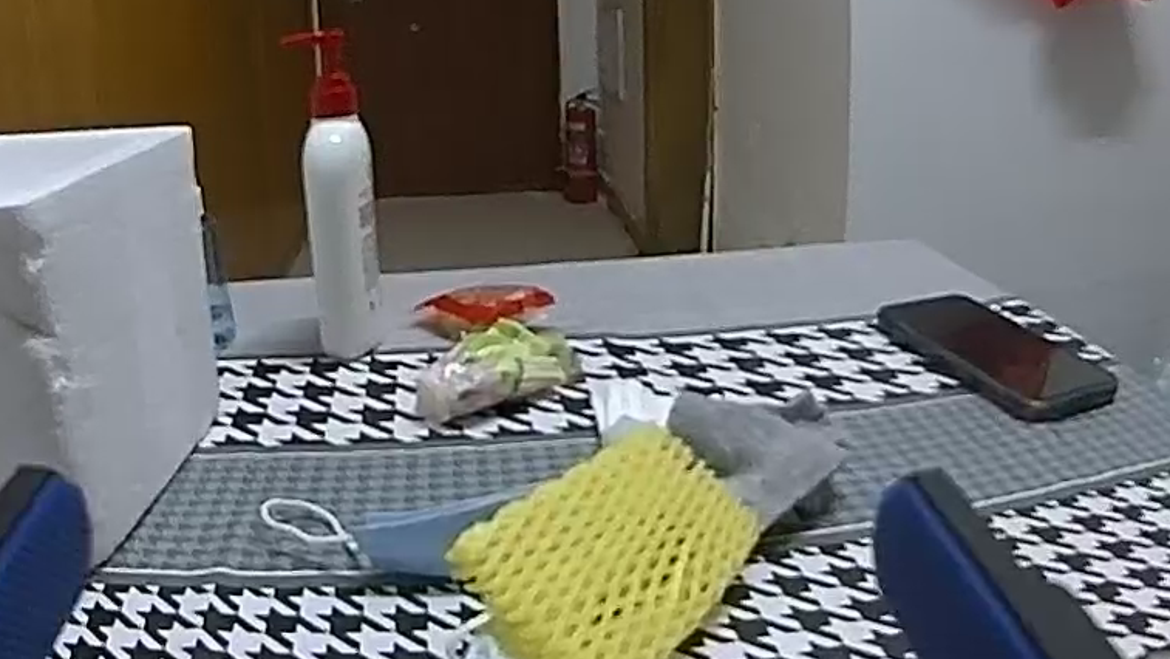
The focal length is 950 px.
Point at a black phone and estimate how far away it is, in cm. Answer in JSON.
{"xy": [997, 355], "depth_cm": 49.1}
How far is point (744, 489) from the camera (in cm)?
36.7
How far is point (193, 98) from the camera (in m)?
2.17
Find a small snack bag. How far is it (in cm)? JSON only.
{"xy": [495, 367], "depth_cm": 49.5}
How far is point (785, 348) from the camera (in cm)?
56.1
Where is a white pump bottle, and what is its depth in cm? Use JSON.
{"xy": [343, 235], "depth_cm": 56.3}
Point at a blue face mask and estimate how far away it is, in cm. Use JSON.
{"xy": [394, 537], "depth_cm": 35.0}
